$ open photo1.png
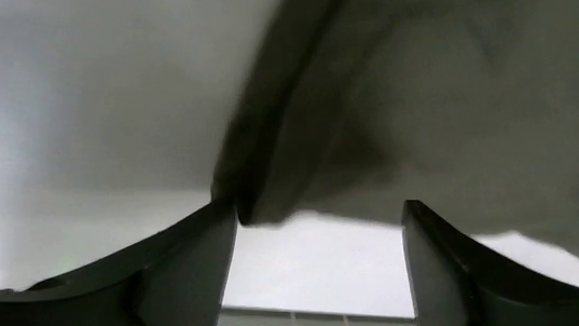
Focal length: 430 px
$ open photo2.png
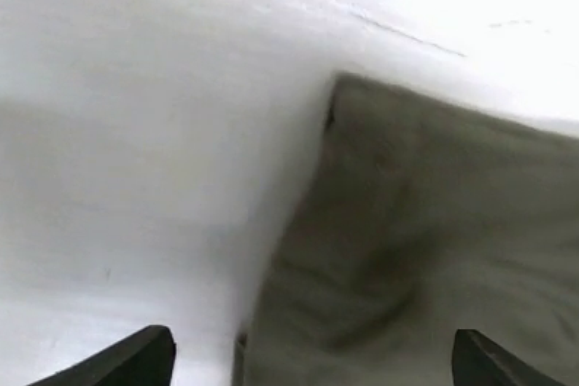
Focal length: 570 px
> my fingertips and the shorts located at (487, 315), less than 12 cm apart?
yes
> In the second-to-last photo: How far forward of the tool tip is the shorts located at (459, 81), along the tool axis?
About 1.8 cm.
